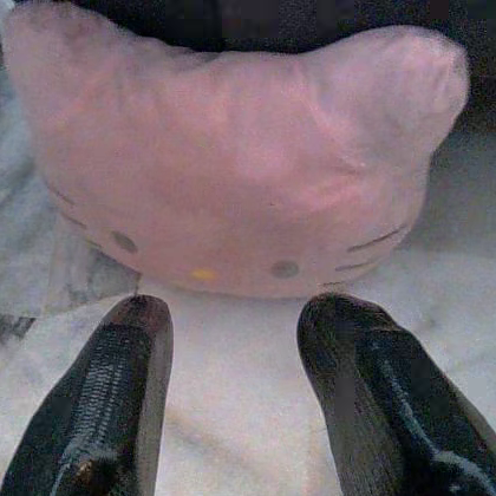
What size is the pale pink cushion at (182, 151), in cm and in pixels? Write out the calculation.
Physical span ≈ 38.0 cm
Endpoints: (33, 141), (428, 168)
Span in pixels = √((428 - 33)² + (168 - 141)²) = 396 px
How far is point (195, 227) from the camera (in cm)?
48.2
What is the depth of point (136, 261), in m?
0.605
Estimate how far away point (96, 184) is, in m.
0.484
